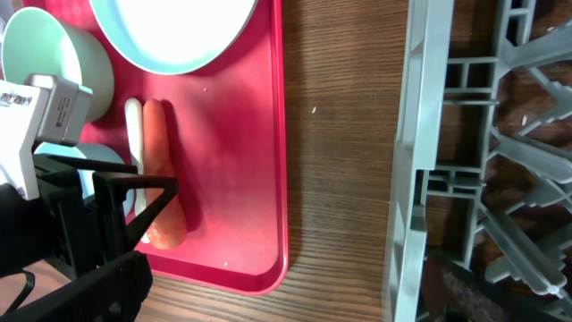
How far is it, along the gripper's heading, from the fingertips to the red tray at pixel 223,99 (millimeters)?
Something like 193mm.

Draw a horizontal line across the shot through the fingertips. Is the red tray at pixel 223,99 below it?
No.

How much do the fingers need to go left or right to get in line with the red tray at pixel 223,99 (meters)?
Something like 0.056m to the left.

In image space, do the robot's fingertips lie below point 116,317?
No.

